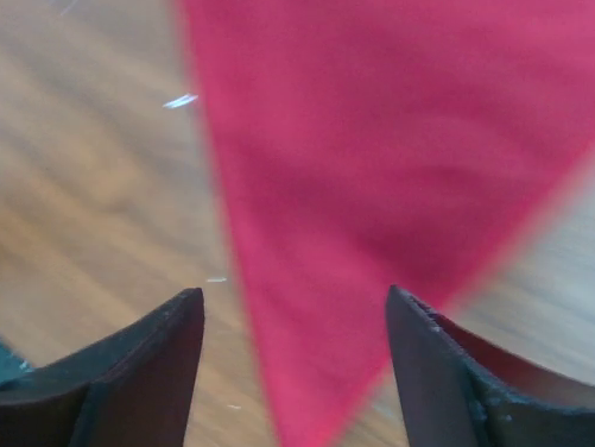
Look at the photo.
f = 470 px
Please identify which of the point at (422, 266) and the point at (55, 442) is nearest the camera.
point at (55, 442)
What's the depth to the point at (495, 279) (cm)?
18.7
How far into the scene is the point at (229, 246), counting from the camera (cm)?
23.1
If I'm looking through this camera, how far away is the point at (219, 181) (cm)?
22.2
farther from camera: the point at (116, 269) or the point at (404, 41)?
point at (116, 269)
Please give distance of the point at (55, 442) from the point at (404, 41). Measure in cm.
16.5
